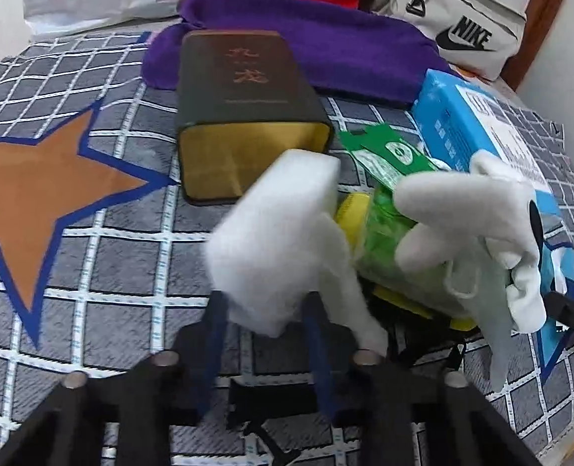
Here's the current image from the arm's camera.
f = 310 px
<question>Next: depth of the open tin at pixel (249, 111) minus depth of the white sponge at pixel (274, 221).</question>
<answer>3.1 centimeters</answer>
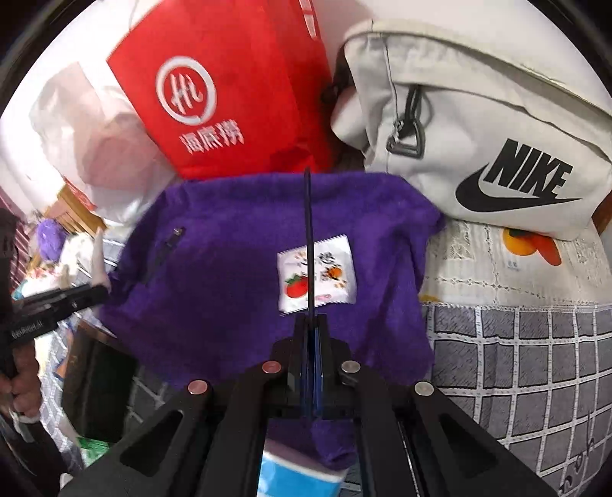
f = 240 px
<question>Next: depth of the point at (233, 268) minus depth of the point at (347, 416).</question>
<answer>15.6 centimeters</answer>
